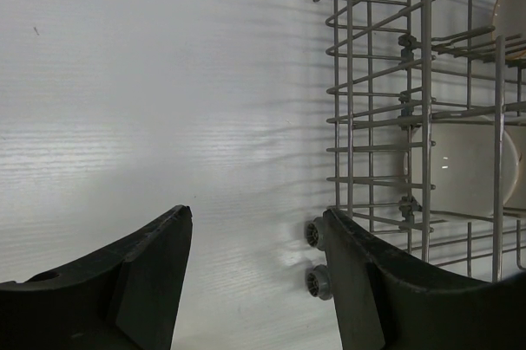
the bowl at column 521, row 6 left-right offset from the jaws: right 11.1 in
the rack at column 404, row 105 lateral position vs fingertips: right 5.3 in
the bowl at column 521, row 6 approach-axis distance ahead of gripper: 11.7 in
